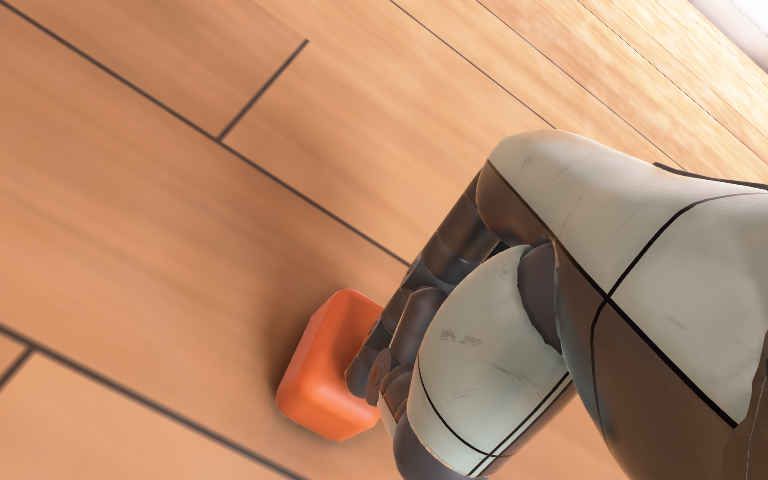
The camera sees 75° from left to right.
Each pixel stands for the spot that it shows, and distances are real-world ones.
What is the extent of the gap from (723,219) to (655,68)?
31.36 inches

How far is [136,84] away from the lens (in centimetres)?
23.8

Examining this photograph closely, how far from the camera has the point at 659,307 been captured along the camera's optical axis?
6.2cm

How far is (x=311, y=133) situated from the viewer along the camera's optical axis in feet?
0.930

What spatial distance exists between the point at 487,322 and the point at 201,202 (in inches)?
6.70

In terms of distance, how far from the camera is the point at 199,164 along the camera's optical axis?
23.3 centimetres

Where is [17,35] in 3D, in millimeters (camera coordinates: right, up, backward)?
(-159, 89, -218)

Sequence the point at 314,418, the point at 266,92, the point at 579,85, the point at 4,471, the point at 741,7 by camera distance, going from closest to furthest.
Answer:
the point at 4,471, the point at 314,418, the point at 266,92, the point at 579,85, the point at 741,7

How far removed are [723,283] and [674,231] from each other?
0.010 metres

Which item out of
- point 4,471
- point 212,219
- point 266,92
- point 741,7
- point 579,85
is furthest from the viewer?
point 741,7

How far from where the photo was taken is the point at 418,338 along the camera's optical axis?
0.462ft

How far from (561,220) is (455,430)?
0.145 ft

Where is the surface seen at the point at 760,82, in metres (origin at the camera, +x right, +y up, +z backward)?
(0.851, 0.356, -1.136)

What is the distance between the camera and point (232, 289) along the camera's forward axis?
0.210 metres

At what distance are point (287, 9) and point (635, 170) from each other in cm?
30.1

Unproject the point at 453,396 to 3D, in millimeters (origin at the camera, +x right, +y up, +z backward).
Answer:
(13, -29, -94)

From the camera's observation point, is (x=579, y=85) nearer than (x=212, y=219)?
No

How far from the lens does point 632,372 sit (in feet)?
0.204

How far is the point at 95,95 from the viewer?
0.223 m

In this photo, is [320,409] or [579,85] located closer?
[320,409]

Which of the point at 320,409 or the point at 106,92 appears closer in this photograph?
the point at 320,409

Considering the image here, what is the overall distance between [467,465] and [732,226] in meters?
0.065

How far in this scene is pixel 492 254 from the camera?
16.4 cm
